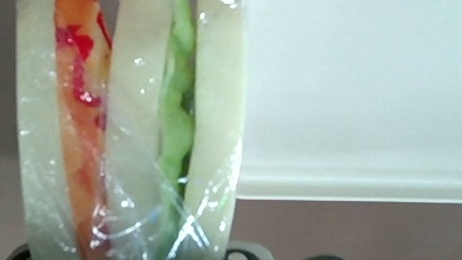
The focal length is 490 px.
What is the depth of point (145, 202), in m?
0.104
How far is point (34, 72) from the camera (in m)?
0.105
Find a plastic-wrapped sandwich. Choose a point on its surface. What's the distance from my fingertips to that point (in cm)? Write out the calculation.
Where the fingertips would meet: at (151, 217), depth ≈ 16.3 cm
Plastic-wrapped sandwich: at (129, 123), depth ≈ 10.7 cm
Ahead = object depth − fingertip depth = 10.7 − 16.3 = -5.6 cm
Right of the fingertips ≈ -0.1 cm
Down from the fingertips ≈ -3.9 cm
Straight-line distance = √(ahead² + right² + down²) = √((-5.6)² + (-0.1)² + (-3.9)²) = 6.8 cm
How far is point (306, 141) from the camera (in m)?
0.307
